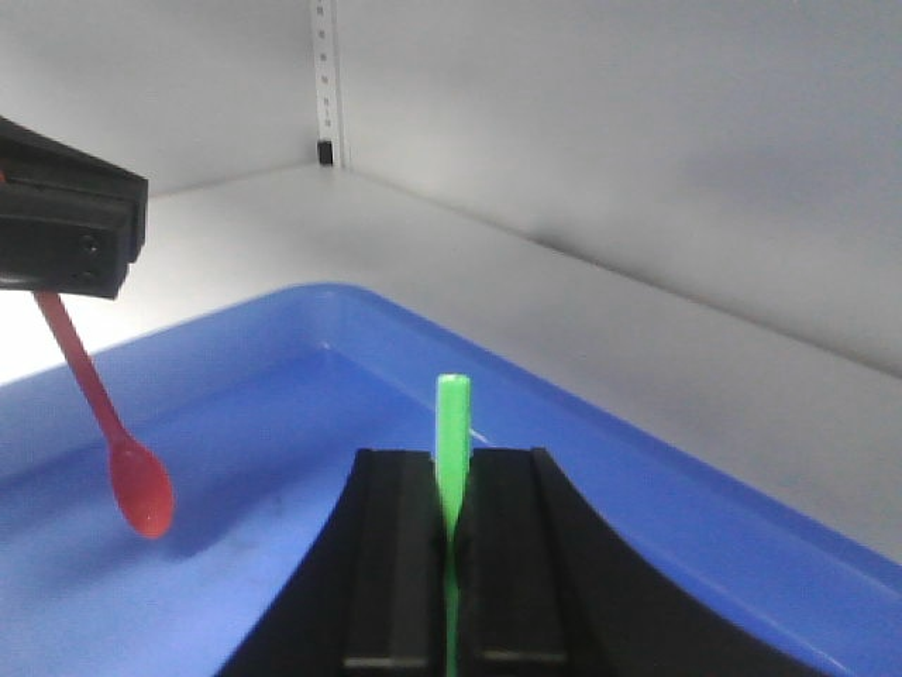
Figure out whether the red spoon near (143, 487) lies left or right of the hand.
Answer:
left
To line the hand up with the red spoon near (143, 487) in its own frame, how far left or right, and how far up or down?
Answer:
4.1 inches to the left, 2.8 inches down
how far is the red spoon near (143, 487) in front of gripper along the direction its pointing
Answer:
approximately 4.1 inches
